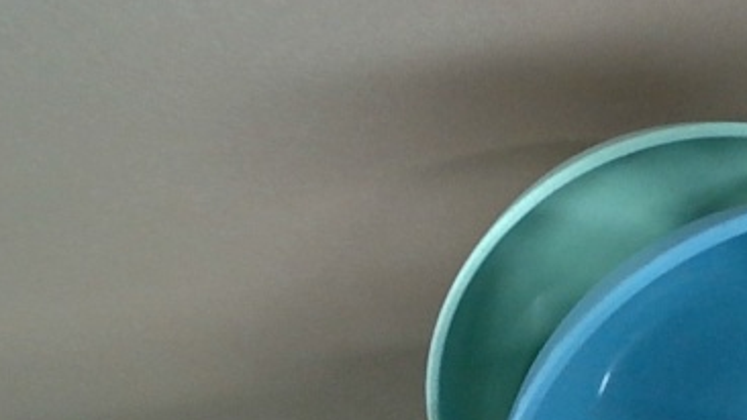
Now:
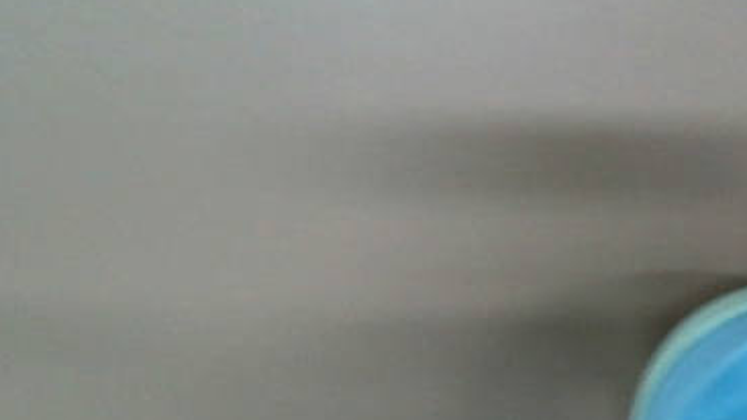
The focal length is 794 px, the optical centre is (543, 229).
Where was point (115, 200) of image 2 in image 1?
out of view
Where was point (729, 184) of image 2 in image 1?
[546, 0]
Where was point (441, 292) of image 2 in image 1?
[154, 246]
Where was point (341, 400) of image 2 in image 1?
out of view
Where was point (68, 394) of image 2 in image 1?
out of view
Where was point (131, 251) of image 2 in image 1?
out of view
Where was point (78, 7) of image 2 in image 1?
out of view
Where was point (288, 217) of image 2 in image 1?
out of view
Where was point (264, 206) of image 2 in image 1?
out of view
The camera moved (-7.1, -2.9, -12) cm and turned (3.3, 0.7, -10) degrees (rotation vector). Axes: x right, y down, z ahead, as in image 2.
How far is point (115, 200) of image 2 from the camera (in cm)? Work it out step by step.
Match in image 1: out of view, so can't triangulate
Estimated depth ≈ 33.0 cm
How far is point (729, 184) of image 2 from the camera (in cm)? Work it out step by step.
Match in image 1: (546, 0)
Lens distortion: small
Corrected for the turn = (546, 0) rotated by (-3.3, -0.7, 10) degrees = (572, 52)
Disparity in x = 572 − 729 = -157 px
Pixels from centre = 572 − 543 = 29 px
Depth = (focal length × move right − pixels from centre × move ahead) ÷ disparity = (794 × (-7.1) − 29 × (-12)) ÷ (-157) = (-5637.4 − (-348)) ÷ (-157) = -5289.4 ÷ (-157) = 33.7 cm
